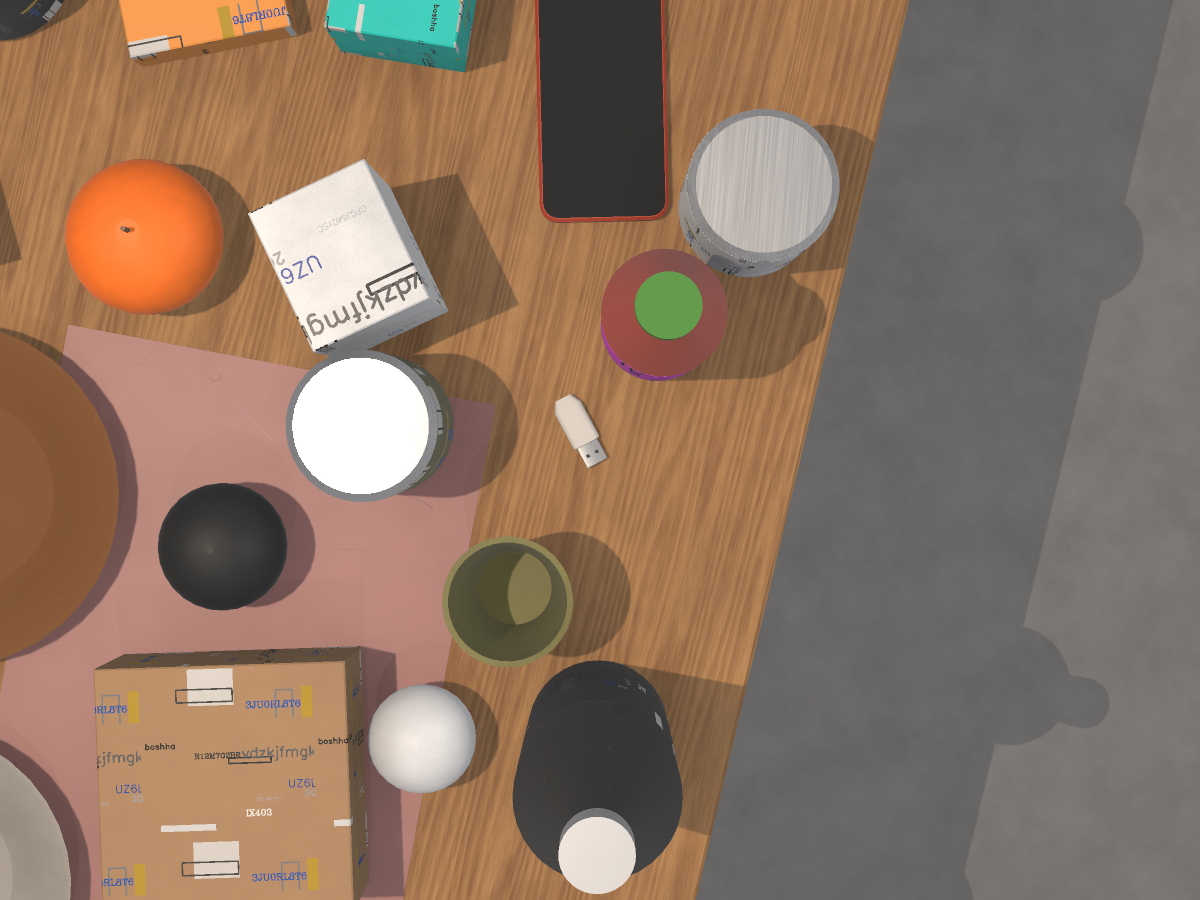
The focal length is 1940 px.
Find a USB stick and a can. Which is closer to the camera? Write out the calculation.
USB stick: at (579, 429), depth ≈ 104.1 cm
Can: at (368, 425), depth ≈ 93.7 cm
Depths: 93.7 < 104.1
Closer to the camera: can
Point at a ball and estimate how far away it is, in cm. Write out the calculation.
Pixel: (421, 738)
Edges: (381, 774), (462, 703)
Size in the image = sqrt((462 - 381)^2 + (774 - 703)^2) = 108 px
Real size ≈ 5.5 cm
Distance = focal length * real size / size in the image = 1940 * 5.5 / 108 = 98.8 cm
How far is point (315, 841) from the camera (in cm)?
98.5
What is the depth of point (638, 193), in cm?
103.8
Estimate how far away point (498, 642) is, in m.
1.001
